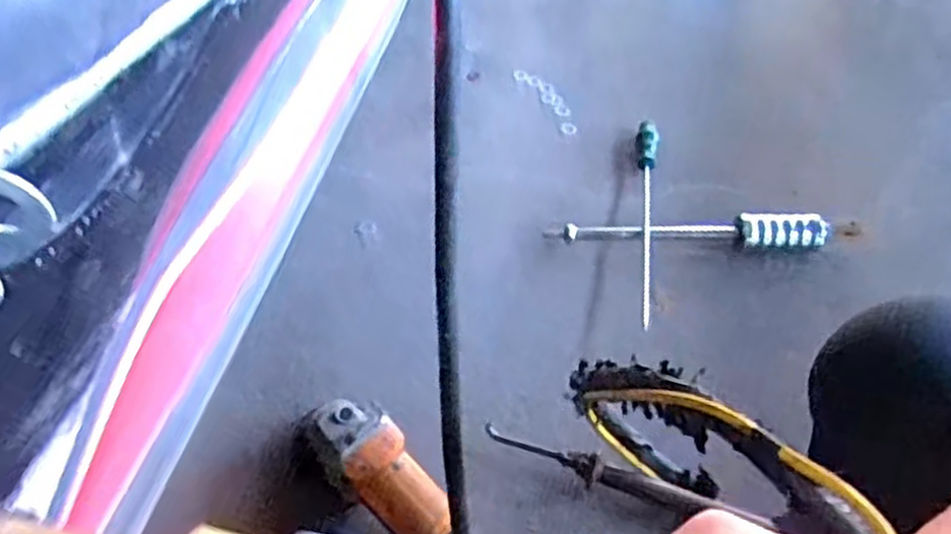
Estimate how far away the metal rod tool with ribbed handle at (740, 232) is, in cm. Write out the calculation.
Edges: (542, 232), (831, 230)
Actual size ≈ 35.2 cm
Size in pixels = √((831 - 542)² + (232 - 230)²) = 289 px
Focal length ≈ 780 px
Distance = focal length · actual size / size in pixels = 780 · 35.2 / 289 = 95.0 cm
